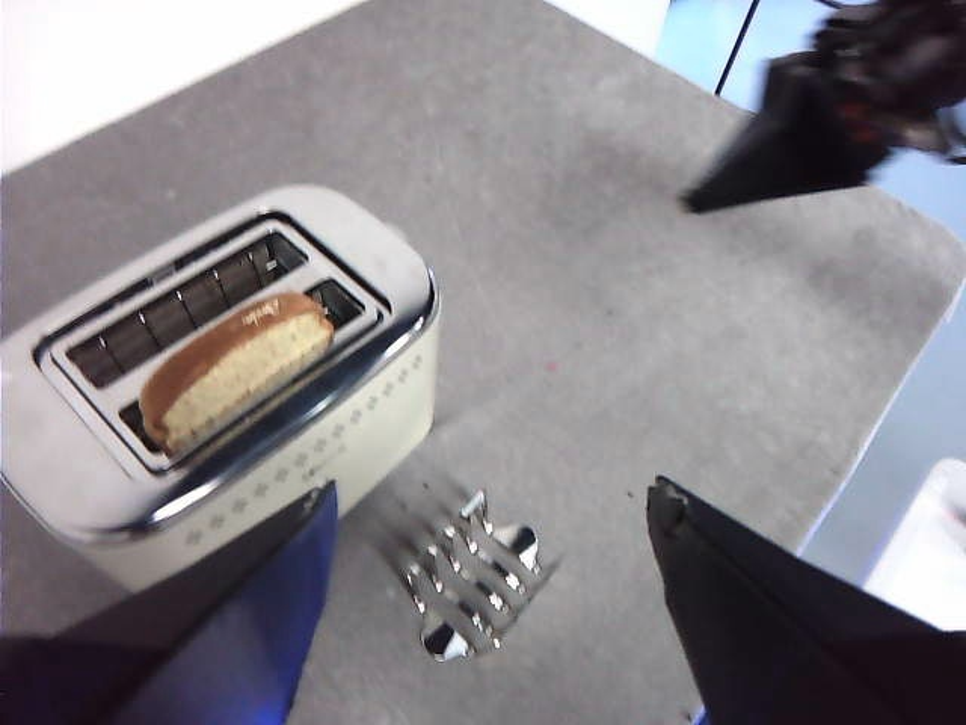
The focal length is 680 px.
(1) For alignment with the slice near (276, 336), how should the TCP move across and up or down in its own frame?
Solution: Aligning the claw with the slice near (276, 336) in the gripper's frame takes 113 millimeters left and 40 millimeters down.
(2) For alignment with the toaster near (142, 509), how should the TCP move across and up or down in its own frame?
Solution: Move the gripper 173 millimeters left and 114 millimeters down.
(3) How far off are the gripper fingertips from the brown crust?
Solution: About 243 millimeters from the brown crust.
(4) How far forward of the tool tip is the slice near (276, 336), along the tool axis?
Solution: About 225 millimeters along the axis.
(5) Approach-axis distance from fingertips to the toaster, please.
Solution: Close to 177 millimeters.
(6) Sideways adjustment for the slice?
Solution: Just about 113 millimeters left.
